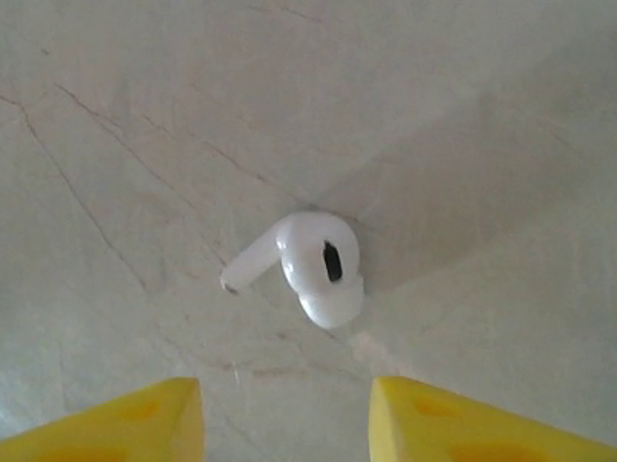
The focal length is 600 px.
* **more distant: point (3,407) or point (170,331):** point (3,407)
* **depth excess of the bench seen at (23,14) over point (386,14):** 0.035 meters
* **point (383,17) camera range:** 0.110 meters
